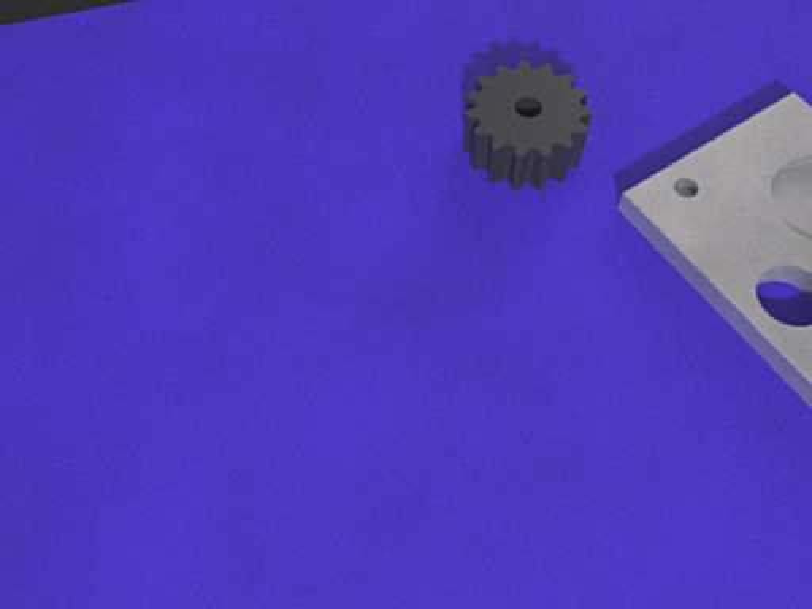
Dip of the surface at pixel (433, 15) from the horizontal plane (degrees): 0 degrees
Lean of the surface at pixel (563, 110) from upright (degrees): 90 degrees
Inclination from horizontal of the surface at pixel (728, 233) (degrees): 0 degrees
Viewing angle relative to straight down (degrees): 29 degrees
